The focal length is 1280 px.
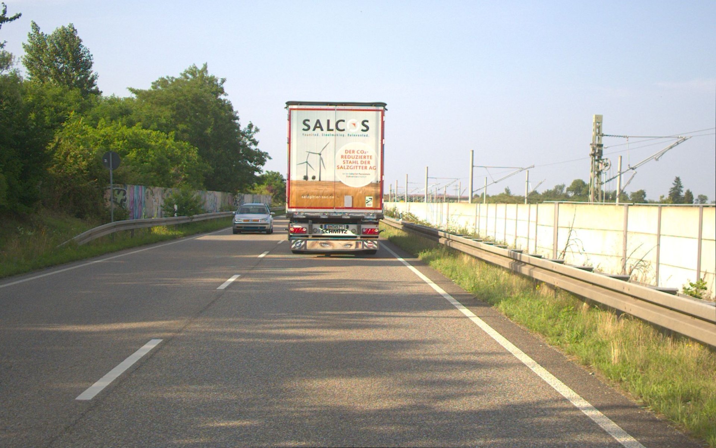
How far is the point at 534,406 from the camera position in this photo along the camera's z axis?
963cm

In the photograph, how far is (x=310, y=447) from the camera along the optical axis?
26.1 feet

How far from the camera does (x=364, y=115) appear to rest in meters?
32.4

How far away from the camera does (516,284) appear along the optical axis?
21.3m

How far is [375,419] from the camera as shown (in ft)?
29.3

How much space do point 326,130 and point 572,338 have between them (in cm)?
1921

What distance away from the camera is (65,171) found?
51728 mm

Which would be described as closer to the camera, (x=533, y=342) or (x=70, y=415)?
(x=70, y=415)

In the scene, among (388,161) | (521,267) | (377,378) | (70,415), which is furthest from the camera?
(388,161)

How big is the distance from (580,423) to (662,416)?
69 centimetres

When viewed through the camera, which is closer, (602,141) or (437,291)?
(437,291)

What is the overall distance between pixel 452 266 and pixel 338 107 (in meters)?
6.67

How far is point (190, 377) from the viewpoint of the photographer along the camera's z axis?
35.8ft

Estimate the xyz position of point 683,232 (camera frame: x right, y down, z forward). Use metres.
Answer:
(11.16, 0.43, 43.44)

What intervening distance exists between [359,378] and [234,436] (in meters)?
2.94

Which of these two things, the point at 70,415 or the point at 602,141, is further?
the point at 602,141

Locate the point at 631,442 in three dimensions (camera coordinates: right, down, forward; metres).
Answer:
(1.77, 1.42, 8.20)

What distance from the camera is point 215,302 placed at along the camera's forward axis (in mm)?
18547

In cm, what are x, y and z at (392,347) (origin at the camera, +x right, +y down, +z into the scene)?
(39, 133, 1336)

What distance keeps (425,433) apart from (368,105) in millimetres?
24346

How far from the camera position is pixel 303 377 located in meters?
11.0

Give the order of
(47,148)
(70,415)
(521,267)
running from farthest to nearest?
(47,148) > (521,267) > (70,415)

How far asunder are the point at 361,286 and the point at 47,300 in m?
5.93
